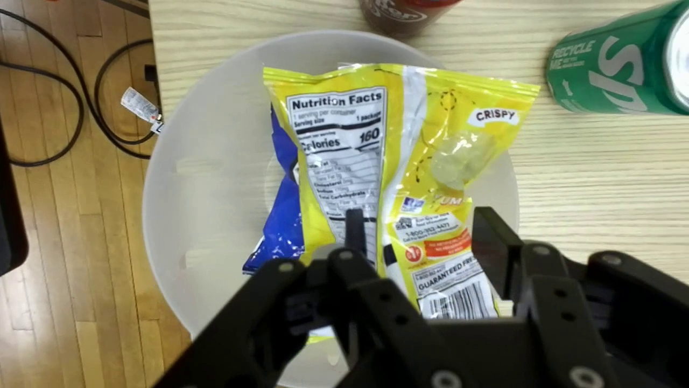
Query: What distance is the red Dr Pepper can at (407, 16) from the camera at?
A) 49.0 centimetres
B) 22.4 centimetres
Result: B)
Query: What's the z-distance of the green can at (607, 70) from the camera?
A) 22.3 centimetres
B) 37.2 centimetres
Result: A)
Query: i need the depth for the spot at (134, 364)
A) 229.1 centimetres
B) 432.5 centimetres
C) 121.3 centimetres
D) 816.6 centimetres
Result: C)
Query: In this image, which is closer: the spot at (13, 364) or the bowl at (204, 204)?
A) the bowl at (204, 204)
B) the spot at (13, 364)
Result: A)
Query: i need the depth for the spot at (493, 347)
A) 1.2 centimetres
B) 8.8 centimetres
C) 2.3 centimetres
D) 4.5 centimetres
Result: B)
